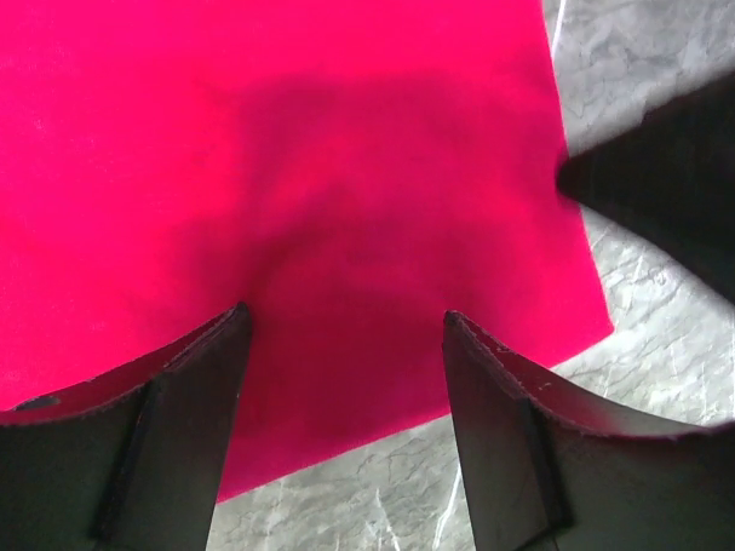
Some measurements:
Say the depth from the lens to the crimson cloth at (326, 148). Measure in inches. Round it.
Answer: About 6 in.
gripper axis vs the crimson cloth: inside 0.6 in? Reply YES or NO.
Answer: NO.
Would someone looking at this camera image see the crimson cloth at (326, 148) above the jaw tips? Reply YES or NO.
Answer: YES.
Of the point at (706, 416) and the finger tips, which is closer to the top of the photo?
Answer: The finger tips.
